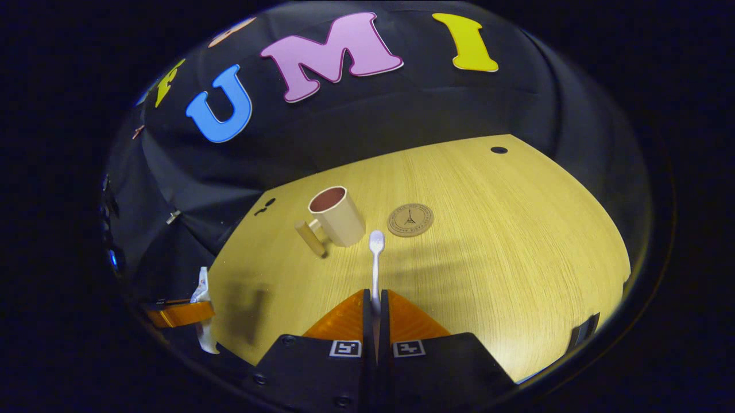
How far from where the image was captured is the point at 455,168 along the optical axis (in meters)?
0.423

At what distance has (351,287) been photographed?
26.3 centimetres

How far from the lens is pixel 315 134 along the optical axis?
1.805 feet

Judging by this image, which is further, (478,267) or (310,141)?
(310,141)

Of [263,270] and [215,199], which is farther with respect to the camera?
[215,199]

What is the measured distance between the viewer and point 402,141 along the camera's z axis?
58.4 centimetres

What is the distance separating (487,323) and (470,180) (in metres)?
0.326

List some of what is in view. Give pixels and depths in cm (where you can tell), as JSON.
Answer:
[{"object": "cup", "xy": [336, 216], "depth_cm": 29.3}, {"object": "pale toothbrush", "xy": [375, 261]}]

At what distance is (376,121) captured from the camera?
522 millimetres

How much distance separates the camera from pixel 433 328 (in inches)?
2.90

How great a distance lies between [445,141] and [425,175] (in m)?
0.255

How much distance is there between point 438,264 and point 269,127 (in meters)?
0.654

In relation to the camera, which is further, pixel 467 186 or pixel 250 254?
pixel 250 254

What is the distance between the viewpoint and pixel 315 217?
0.971ft

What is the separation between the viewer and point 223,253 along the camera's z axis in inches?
20.69

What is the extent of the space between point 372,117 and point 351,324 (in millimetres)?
587

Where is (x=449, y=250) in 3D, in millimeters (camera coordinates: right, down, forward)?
(120, 65, 254)

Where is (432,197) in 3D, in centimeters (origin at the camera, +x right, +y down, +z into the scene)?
(13.2, -3.5, 36.7)
